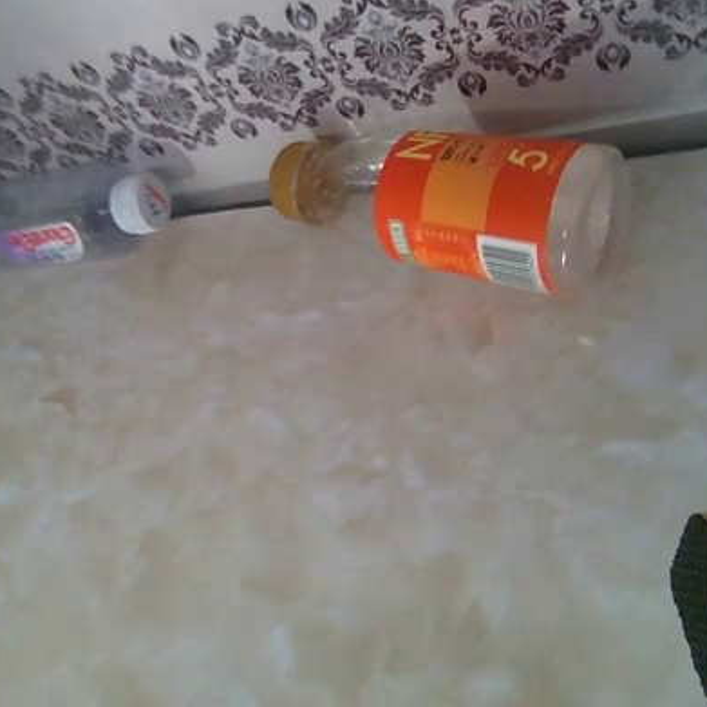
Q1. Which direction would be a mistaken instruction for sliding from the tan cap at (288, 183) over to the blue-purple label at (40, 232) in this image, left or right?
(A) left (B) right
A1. B

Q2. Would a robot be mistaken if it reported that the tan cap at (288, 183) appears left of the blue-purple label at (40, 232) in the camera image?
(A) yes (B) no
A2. A

